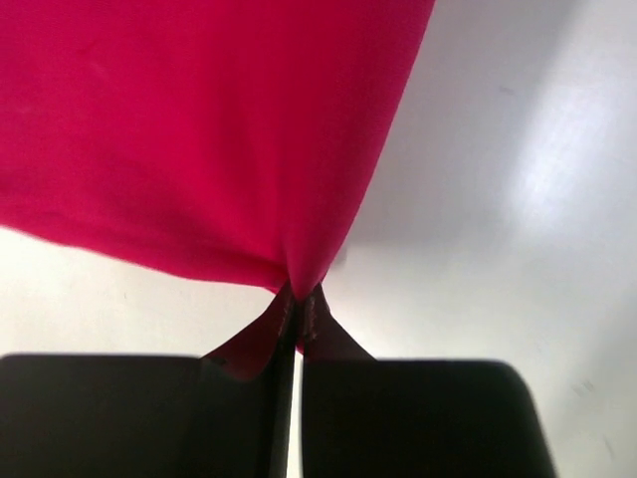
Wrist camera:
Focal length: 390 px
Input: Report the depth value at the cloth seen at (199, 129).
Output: 0.144 m
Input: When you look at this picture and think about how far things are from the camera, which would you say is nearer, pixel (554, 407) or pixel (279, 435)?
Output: pixel (279, 435)
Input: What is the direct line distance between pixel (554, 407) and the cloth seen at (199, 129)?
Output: 0.203 m
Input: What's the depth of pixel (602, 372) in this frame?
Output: 0.170 m
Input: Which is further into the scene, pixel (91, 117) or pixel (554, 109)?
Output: pixel (91, 117)
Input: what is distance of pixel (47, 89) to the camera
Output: 0.149 m
